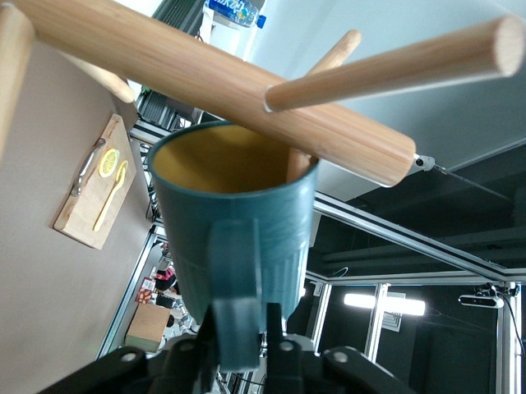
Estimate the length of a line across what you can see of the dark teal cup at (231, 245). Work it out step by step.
Physical size ≈ 6.3 cm
Endpoints: (173, 260), (310, 225)
Apparent size = sqrt((310 - 173)^2 + (260 - 225)^2) = 141 px
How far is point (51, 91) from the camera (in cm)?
38.3
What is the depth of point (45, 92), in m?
0.373
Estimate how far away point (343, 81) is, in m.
0.096
